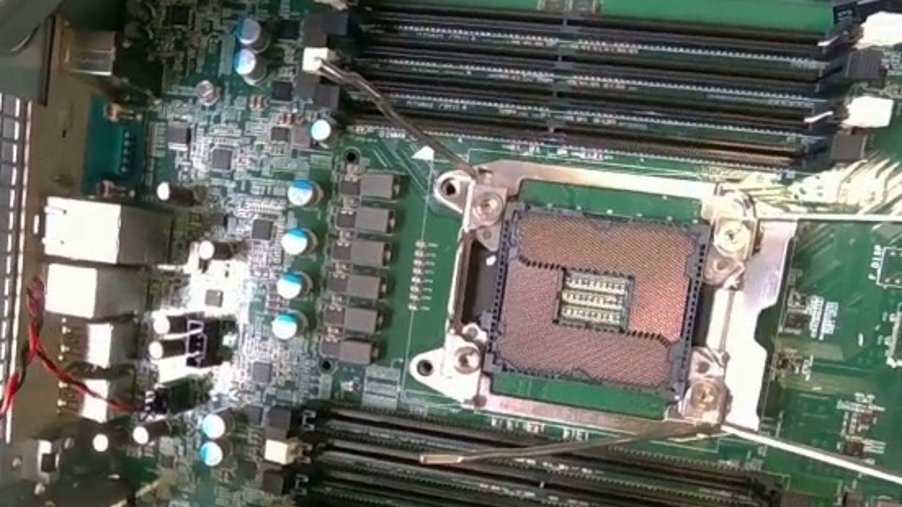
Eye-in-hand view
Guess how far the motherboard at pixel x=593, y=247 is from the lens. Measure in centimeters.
19.3 centimeters
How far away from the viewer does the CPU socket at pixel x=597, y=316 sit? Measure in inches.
7.7 inches
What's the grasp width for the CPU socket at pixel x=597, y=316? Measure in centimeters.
8.6 centimeters
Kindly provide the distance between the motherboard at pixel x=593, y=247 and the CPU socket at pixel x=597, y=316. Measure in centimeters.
2.1 centimeters
